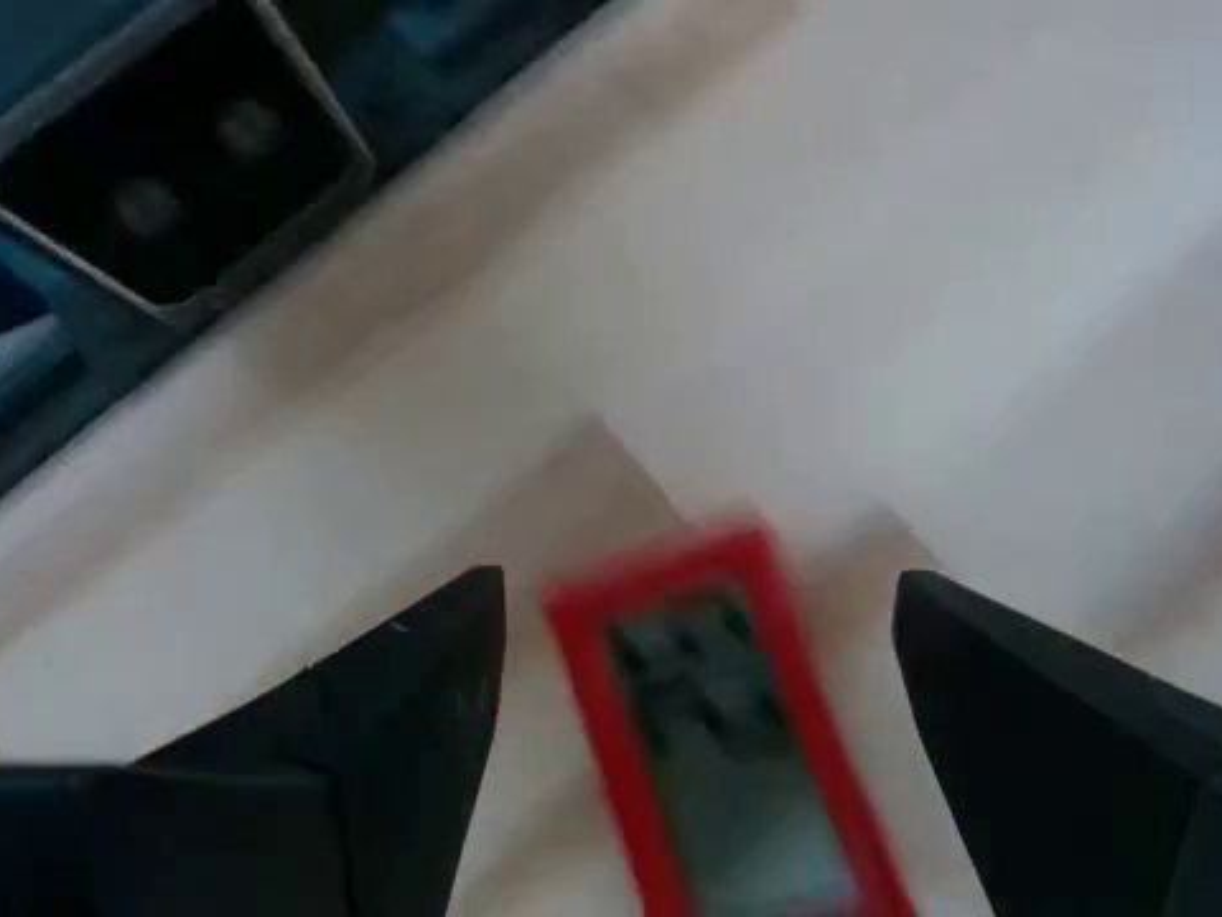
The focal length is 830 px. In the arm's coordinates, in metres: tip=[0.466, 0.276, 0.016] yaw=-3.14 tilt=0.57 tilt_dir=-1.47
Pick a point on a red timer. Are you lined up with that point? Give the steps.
Red timer: at (744, 818)
Where the gripper would land: (702, 609)
Gap right in the picture ≈ 0.005 m
Gap up in the picture ≈ -0.029 m
Picture right, in the arm's axes = (cos(yaw), sin(yaw)) = (cos(-3.14), sin(-3.14)) = (-1.000, -0.002)
Picture up, in the arm's axes = (-sin(yaw), cos(yaw)) = (0.002, -1.000)
Move = gap right · picture right + gap up · picture up = 0.005 · (-1.000, -0.002) + (-0.029) · (0.002, -1.000) = (-0.005, 0.029) m
Target = tip + move = (0.466, 0.276) + (-0.005, 0.029) = (0.461, 0.305) m
Length of the move = √((-0.005)² + 0.029²) = 0.029 m
Lined up (within 0.02 m)? 0.029 ≥ 0.02, so no
